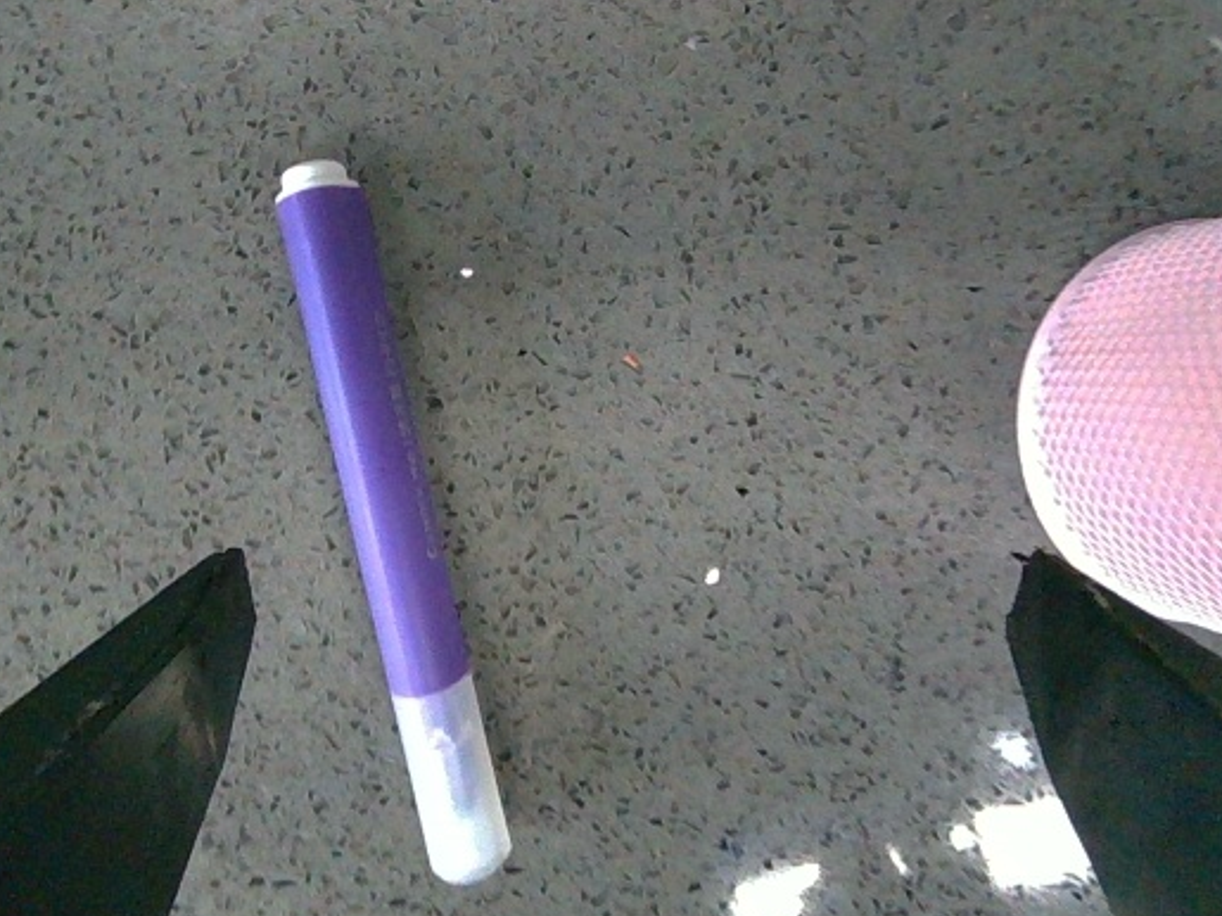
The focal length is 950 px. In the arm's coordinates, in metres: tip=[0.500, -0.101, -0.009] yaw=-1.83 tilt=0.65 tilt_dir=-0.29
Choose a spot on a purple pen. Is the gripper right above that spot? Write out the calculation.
Purple pen: at (319, 205)
Going straight down, the gripper lands at: (565, 553)
Gap right in the picture ~ -0.046 m
Gap up in the picture ~ 0.061 m
Picture right, in the arm's axes = (cos(yaw), sin(yaw)) = (cos(-1.83), sin(-1.83)) = (-0.256, -0.967)
Picture up, in the arm's axes = (-sin(yaw), cos(yaw)) = (0.967, -0.256)
Move = gap right * picture right + gap up * picture up = -0.046 * (-0.256, -0.967) + 0.061 * (0.967, -0.256) = (0.071, 0.029) m
New position = tip + move = (0.500, -0.101) + (0.071, 0.029) = (0.571, -0.072) m
Length of the move = sqrt(0.071**2 + 0.029**2) = 0.077 m
Lined up (within 0.02 m)? 0.077 >= 0.02, so no
